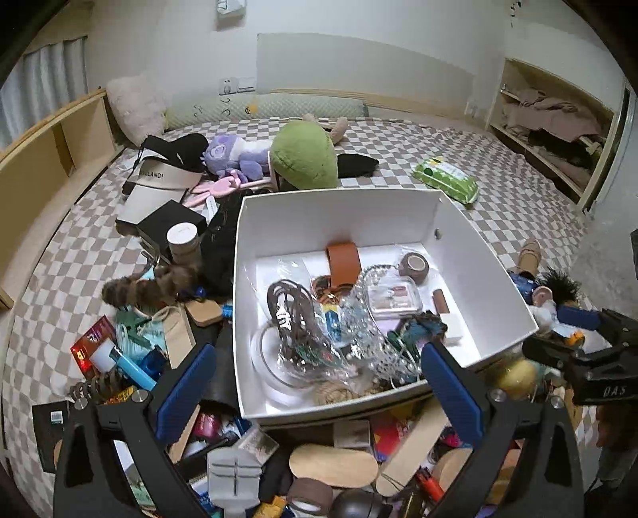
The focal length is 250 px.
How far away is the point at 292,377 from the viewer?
8.38 inches

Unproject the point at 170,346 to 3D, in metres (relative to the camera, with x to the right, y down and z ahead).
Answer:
(-0.157, 0.080, 0.222)

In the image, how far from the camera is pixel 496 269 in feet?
0.781

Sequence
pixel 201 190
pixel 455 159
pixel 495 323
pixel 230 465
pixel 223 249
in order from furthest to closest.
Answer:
pixel 455 159
pixel 201 190
pixel 223 249
pixel 495 323
pixel 230 465

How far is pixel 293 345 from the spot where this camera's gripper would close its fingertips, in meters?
0.106

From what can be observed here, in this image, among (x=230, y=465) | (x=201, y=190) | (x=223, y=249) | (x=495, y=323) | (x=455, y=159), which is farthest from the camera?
(x=455, y=159)

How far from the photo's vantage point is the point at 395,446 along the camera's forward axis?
0.198 m

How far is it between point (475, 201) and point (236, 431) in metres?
0.682

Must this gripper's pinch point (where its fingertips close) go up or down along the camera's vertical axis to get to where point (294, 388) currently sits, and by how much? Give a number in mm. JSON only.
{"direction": "down", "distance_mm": 74}

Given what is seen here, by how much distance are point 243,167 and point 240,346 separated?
0.437 m

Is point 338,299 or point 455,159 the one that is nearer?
point 338,299

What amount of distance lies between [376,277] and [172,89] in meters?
1.107

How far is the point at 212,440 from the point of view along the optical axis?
0.616ft

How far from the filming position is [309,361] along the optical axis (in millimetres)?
219

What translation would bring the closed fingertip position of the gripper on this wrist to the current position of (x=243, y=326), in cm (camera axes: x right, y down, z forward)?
(-6.4, 1.3, 7.5)

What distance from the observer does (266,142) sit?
497 mm

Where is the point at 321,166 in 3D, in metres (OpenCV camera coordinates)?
(0.009, -0.186, 0.404)

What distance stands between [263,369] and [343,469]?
0.421 ft

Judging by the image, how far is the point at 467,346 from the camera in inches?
10.88

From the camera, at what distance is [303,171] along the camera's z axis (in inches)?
15.37

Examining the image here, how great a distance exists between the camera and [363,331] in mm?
233

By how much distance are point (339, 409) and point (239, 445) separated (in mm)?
104

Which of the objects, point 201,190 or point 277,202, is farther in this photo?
point 201,190

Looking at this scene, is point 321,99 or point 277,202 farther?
point 321,99

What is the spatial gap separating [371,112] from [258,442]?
117.9 centimetres

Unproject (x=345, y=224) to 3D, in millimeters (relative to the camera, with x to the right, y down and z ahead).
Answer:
(41, -69, 347)

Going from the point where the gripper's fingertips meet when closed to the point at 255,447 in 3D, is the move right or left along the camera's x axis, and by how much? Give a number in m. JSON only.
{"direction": "left", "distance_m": 0.055}
